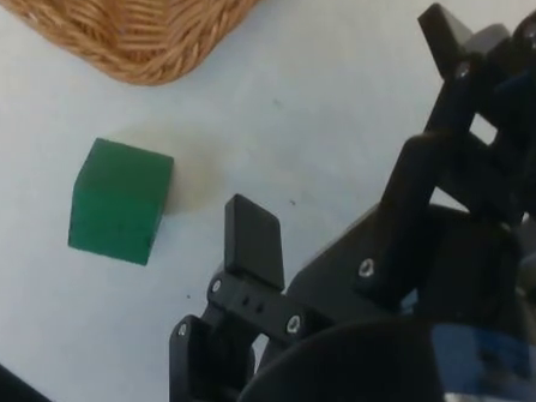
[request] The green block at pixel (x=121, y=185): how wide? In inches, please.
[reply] 2.0in
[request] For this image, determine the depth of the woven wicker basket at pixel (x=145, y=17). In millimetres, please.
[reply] 355mm
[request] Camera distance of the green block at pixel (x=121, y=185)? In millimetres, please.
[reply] 414mm
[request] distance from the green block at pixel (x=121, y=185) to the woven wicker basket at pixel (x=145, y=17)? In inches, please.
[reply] 3.9in
